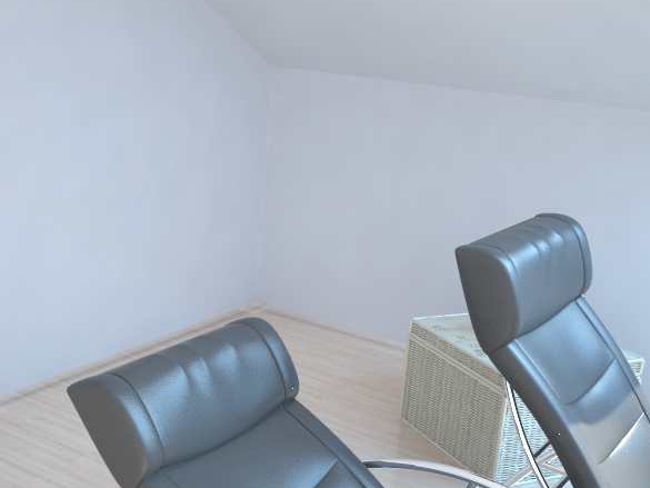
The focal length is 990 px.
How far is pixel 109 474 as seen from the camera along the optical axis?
156 inches

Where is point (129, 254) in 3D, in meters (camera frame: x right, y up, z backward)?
(-1.01, -0.05, -5.06)

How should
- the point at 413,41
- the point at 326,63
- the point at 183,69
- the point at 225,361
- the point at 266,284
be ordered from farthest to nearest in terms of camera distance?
the point at 266,284, the point at 326,63, the point at 183,69, the point at 413,41, the point at 225,361

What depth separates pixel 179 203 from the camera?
533cm

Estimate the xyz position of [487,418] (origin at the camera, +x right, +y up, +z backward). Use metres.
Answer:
(0.67, -0.73, -4.15)

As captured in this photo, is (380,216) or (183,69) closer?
(183,69)

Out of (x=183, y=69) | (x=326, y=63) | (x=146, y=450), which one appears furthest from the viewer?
(x=326, y=63)

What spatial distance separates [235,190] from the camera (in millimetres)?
5744

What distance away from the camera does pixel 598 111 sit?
4.87m

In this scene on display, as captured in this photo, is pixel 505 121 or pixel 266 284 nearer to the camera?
pixel 505 121

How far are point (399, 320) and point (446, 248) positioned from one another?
530 millimetres

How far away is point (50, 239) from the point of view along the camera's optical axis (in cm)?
456

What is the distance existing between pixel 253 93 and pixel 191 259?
1035 mm

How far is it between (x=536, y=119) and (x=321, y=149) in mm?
1289

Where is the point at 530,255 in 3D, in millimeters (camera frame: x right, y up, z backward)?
(631, -34, -3077)

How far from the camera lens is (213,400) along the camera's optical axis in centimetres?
274

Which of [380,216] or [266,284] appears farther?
[266,284]

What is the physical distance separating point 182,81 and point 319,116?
35.8 inches

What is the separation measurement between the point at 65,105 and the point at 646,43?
8.31 ft

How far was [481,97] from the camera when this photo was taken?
5.17 m

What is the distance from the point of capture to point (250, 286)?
6.09m

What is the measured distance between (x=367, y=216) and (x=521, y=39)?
1.57 meters

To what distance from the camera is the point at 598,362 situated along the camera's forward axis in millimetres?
3346
